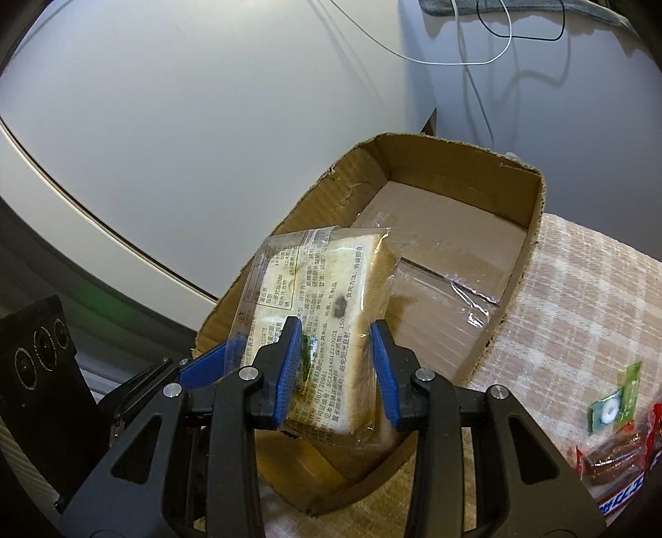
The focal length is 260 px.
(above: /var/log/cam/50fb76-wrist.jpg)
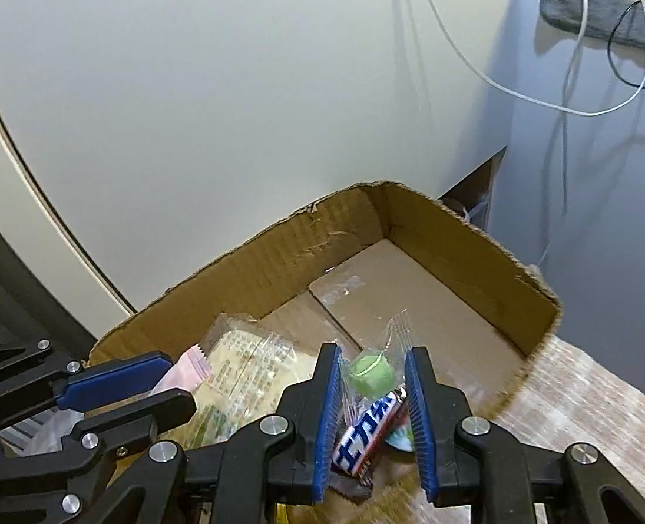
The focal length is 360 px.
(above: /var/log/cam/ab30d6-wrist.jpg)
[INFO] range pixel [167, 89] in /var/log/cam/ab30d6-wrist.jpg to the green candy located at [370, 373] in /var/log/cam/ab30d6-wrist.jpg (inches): 8.9
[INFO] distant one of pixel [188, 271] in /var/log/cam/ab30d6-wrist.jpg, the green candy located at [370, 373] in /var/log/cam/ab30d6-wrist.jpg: pixel [188, 271] in /var/log/cam/ab30d6-wrist.jpg
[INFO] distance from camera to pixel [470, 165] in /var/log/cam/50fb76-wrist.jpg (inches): 6.7
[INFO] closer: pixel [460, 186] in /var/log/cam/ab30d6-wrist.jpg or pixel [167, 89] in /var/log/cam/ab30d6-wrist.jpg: pixel [167, 89] in /var/log/cam/ab30d6-wrist.jpg
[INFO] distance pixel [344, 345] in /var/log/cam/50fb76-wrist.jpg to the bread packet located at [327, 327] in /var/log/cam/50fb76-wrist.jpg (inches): 0.5
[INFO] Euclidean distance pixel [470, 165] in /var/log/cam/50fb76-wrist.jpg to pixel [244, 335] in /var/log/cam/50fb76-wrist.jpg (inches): 8.0
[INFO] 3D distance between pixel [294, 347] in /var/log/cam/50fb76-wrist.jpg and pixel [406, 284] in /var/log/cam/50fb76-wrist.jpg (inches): 4.8
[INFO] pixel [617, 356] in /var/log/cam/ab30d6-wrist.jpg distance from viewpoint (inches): 23.0
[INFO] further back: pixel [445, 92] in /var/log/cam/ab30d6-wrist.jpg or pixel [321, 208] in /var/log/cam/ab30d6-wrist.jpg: pixel [445, 92] in /var/log/cam/ab30d6-wrist.jpg
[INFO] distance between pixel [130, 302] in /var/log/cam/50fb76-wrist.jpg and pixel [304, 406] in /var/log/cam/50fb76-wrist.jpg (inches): 7.3
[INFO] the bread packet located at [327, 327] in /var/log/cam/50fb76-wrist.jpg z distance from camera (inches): 4.5
